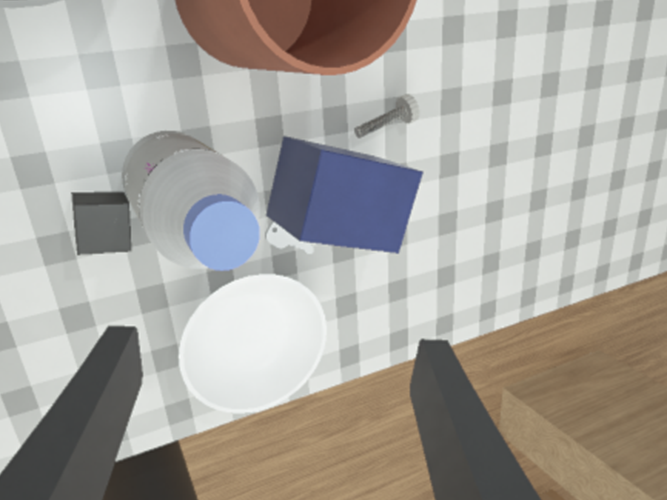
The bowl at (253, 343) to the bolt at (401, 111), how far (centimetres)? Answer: about 19.2 centimetres
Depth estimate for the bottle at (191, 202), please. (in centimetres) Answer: about 22.6 centimetres
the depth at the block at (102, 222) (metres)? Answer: about 0.285 metres
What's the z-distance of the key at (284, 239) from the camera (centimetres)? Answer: about 36.8 centimetres
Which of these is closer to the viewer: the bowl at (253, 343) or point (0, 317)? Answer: point (0, 317)
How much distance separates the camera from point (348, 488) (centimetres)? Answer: about 187.2 centimetres
